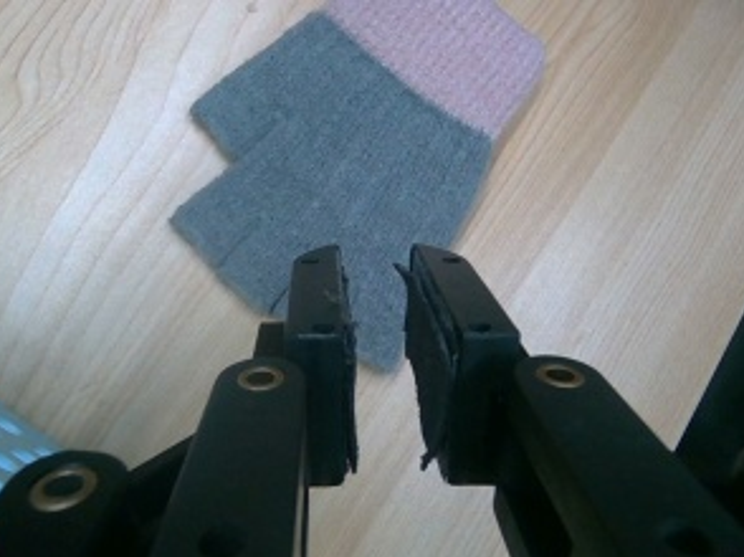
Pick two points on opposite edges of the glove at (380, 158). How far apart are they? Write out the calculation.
True span ≈ 10.6 cm
Edges: (223, 80), (473, 204)
Span in the image = √((473 - 223)² + (204 - 80)²) = 279 px
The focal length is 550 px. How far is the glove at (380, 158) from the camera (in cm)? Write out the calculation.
Distance = focal length × true span / span in the image = 550 × 10.6 / 279 = 20.9 cm
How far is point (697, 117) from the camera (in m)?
0.235
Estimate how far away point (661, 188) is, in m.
0.226
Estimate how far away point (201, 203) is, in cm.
19.9
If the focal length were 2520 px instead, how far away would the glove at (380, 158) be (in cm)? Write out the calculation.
Distance = focal length × true span / span in the image = 2520 × 10.6 / 279 = 95.7 cm
